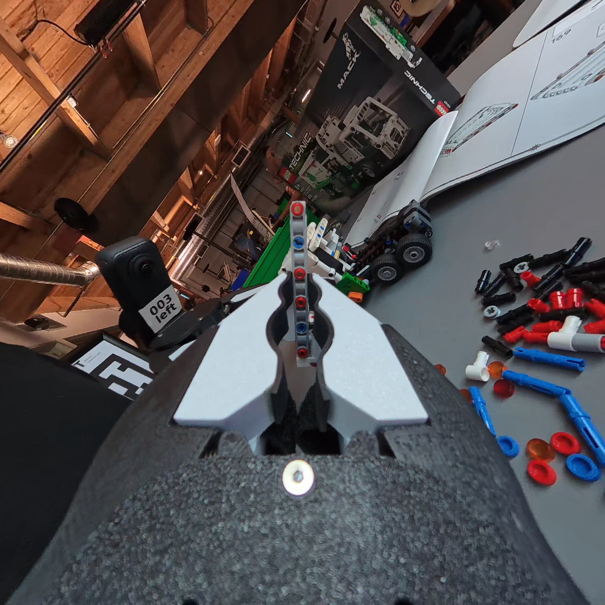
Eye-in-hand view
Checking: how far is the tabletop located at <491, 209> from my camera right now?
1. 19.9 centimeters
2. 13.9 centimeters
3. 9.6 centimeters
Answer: 1.
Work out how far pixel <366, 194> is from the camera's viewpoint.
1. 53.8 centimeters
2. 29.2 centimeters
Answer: 1.
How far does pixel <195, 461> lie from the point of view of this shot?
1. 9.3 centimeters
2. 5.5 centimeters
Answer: 2.
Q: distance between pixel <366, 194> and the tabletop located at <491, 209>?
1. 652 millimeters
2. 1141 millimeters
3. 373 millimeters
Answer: 3.
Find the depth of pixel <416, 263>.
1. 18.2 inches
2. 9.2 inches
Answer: 2.
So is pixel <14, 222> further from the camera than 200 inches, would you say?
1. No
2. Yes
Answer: 1.
